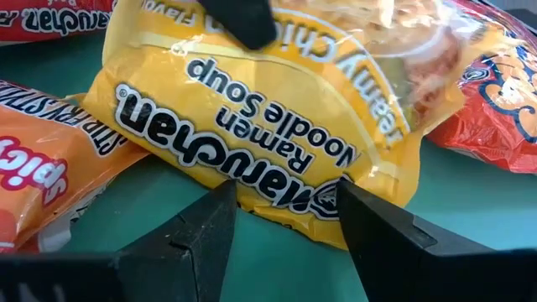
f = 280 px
Input: Which way does the orange packet at (64, 153) slide in the picture if it's pulled toward the yellow packet at (308, 112), right or left? Answer in JSON.
Output: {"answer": "right"}
Input: If a robot correctly reported which side of the yellow packet at (308, 112) the orange packet at (64, 153) is on, what did it report, right or left? Answer in JSON.
Output: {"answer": "left"}
Input: If the photo were mistakenly rotated 180 degrees and then flipped left-to-right, which side of centre would the red Maruchan beef packet at (489, 131) be on, left or right? Answer in JSON.
Output: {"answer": "right"}
Input: Compared with the spot now at the image centre, does the red Maruchan beef packet at (489, 131) slip out of the picture later or earlier when the camera turns left? Answer in JSON.
Output: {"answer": "earlier"}
